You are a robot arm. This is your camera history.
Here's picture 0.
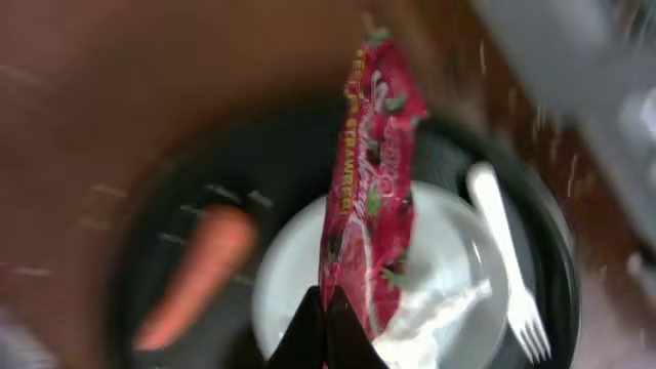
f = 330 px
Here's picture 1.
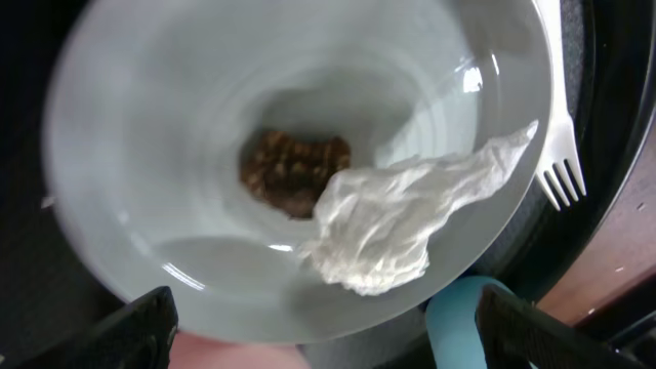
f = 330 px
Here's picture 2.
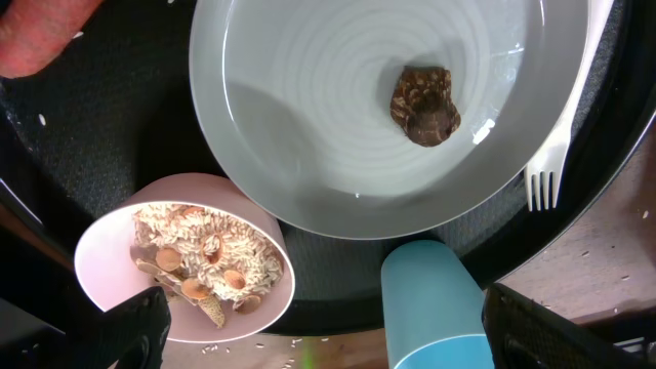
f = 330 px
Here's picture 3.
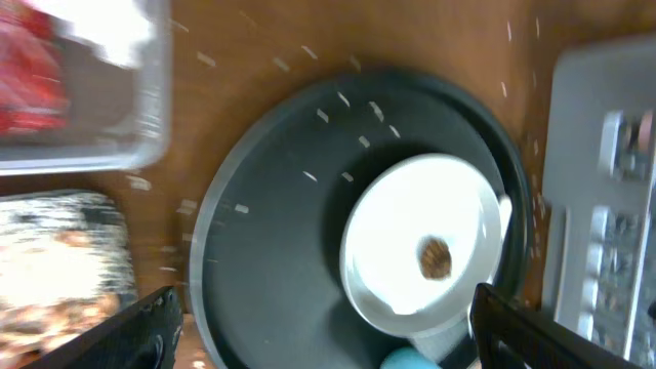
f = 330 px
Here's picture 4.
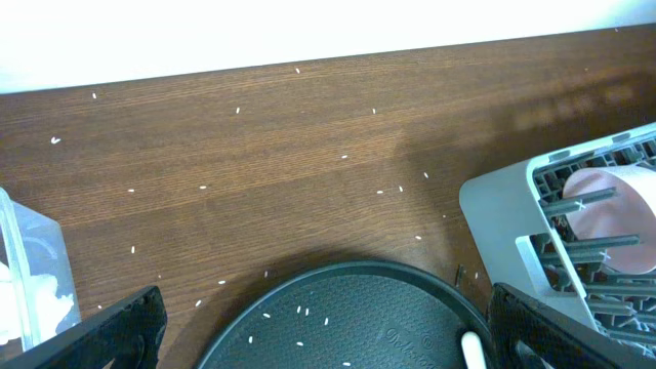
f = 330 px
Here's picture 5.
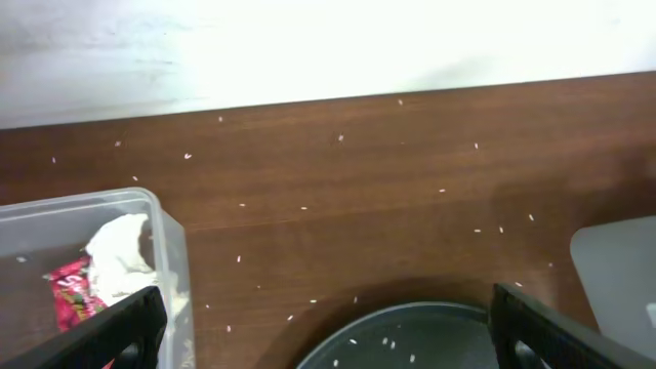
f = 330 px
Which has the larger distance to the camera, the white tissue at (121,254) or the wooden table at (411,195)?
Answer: The wooden table.
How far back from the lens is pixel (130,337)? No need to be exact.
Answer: 0.08 m.
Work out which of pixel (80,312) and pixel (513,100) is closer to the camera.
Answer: Pixel (80,312).
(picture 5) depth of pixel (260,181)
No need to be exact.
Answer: 0.38 m.
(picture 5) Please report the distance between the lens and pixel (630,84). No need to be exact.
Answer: 0.45 m.
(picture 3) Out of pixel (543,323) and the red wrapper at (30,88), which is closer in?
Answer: Pixel (543,323).
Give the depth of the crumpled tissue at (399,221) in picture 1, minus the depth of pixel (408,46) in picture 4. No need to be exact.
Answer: -0.35 m.
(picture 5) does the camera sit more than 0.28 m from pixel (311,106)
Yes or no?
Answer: Yes.
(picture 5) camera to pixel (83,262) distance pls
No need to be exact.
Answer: 0.33 m.
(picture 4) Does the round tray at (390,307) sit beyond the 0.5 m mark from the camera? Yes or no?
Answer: No.
